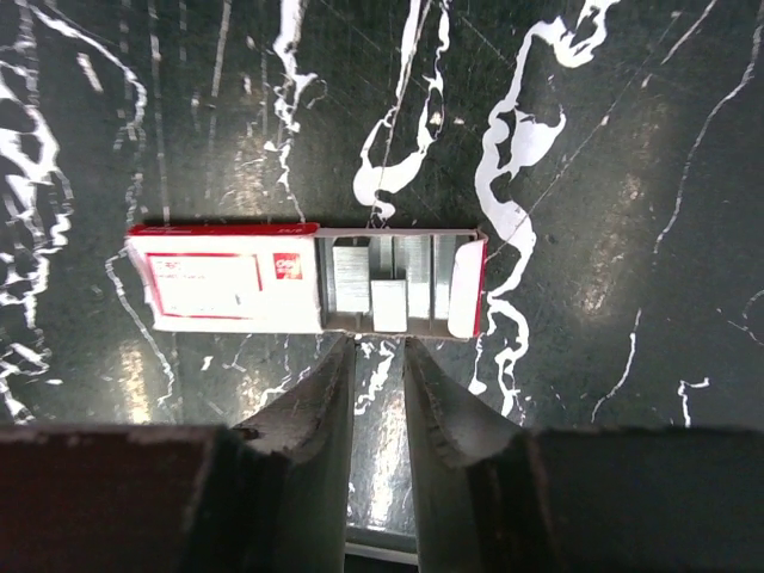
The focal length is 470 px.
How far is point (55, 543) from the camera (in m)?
0.029
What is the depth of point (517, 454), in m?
0.040
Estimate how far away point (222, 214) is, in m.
0.167
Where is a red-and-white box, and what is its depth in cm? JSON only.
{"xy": [213, 277], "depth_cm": 16.6}
